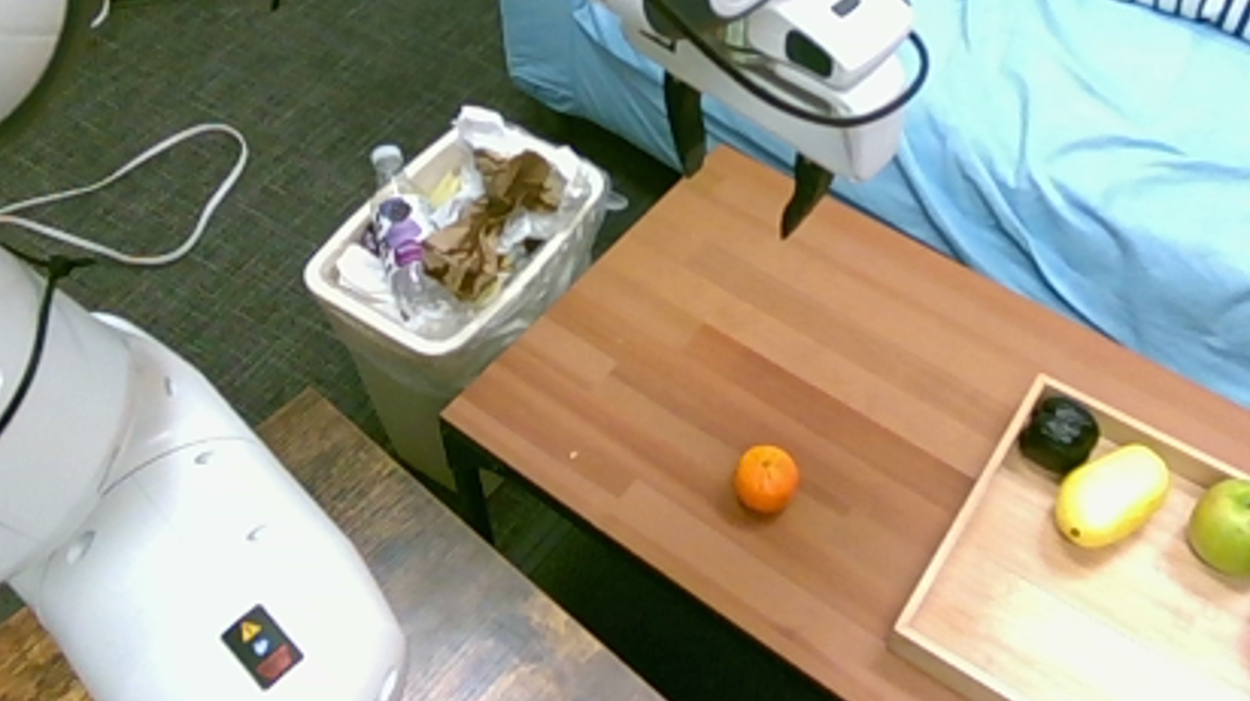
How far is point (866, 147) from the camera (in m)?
0.707
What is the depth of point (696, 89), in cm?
80.8
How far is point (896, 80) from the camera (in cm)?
70.0
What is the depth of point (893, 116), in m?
0.712
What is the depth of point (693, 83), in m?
0.807
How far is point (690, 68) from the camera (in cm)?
78.8
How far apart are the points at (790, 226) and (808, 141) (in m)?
0.091
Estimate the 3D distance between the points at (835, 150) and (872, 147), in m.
0.026
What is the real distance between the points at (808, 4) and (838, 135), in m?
0.087
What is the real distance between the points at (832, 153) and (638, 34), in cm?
16.2
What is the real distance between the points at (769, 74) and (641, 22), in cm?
10.7
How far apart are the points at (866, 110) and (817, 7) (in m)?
0.065
